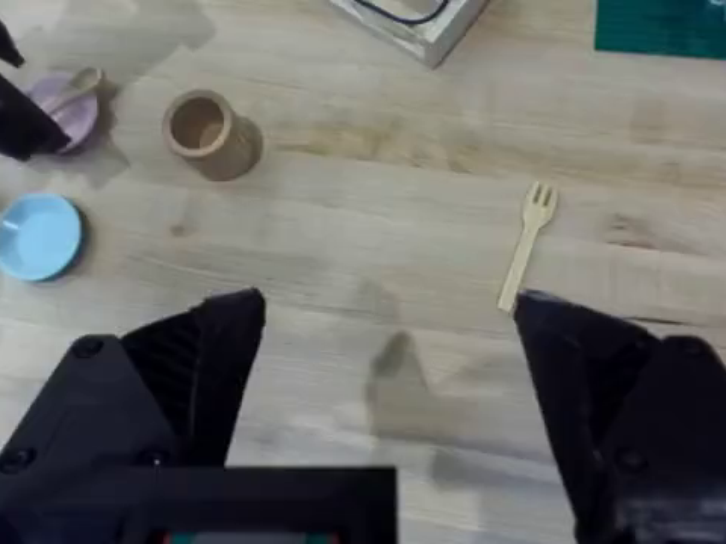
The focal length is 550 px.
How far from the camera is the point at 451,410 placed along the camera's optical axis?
438mm

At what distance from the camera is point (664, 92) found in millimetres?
463

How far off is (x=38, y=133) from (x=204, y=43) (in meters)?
0.181

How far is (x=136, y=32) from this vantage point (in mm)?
532

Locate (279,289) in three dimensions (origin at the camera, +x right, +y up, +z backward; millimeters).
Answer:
(-71, -15, -472)

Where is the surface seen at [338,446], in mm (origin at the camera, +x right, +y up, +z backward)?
(-20, -139, -443)

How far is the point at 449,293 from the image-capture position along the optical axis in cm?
45.4

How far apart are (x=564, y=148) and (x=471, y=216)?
0.100 meters

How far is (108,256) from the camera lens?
1.623ft

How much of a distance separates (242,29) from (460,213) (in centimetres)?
27.0

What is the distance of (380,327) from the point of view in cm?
45.6

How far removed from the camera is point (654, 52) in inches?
18.47

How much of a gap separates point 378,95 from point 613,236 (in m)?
0.236

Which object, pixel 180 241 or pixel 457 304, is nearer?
pixel 457 304

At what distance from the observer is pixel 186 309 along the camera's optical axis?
18.80 inches

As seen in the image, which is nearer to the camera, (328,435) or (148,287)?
(328,435)

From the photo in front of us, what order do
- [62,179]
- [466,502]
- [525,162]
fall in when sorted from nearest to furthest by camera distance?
[466,502] → [525,162] → [62,179]

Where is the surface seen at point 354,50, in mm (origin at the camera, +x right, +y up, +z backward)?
(-7, 203, -503)

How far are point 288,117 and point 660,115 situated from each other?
1.062 ft

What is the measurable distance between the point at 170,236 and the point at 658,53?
1.497 feet

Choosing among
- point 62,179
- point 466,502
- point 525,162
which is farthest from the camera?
point 62,179

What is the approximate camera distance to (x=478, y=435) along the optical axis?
1.417 feet

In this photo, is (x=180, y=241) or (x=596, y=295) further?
(x=180, y=241)
